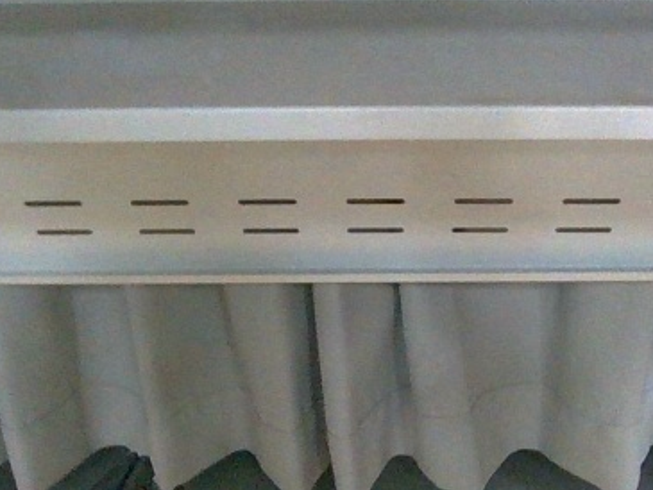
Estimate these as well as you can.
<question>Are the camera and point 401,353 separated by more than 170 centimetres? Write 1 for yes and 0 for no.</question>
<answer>0</answer>
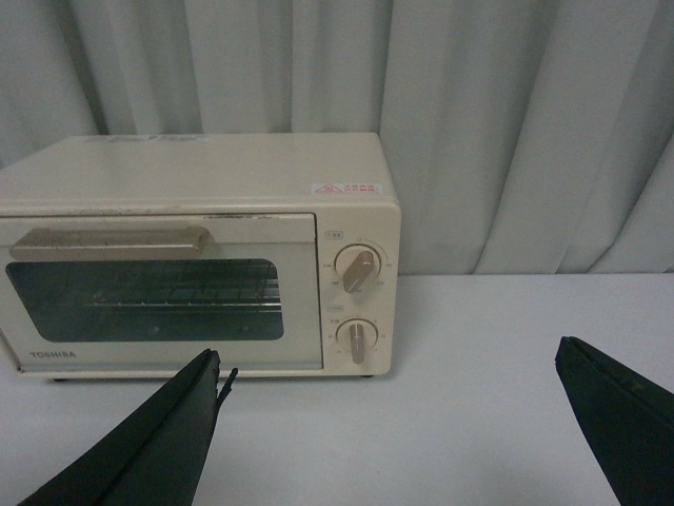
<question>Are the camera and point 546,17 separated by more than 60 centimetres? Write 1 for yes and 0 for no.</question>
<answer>0</answer>
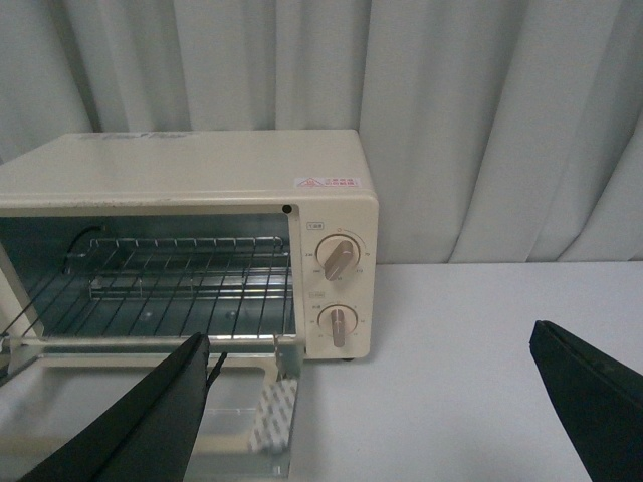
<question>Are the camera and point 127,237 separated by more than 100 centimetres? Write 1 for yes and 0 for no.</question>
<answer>0</answer>
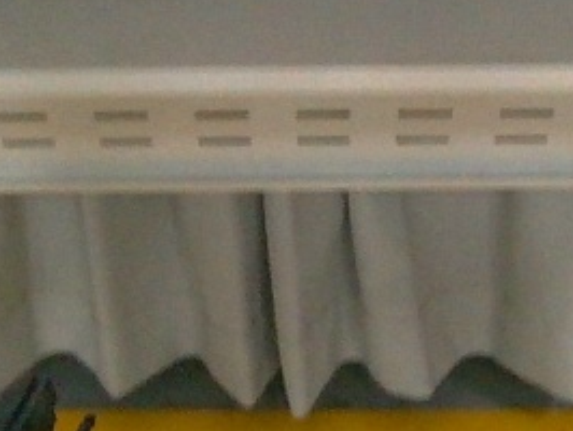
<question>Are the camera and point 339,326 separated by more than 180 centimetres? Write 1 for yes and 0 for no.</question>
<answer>0</answer>
